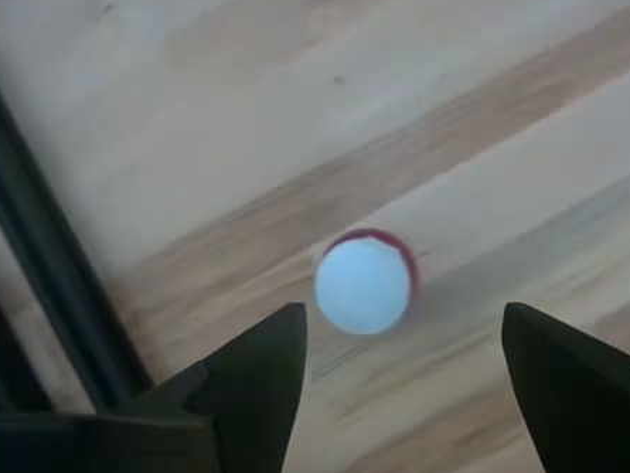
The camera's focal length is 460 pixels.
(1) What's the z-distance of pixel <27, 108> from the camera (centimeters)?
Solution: 26.9cm.
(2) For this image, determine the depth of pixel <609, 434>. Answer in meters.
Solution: 0.062m.
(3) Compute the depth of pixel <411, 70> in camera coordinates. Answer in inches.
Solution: 9.0in.
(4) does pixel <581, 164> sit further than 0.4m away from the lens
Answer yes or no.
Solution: No.
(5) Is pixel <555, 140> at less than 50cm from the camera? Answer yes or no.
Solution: Yes.
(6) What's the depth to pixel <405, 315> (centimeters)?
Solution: 22.8cm.
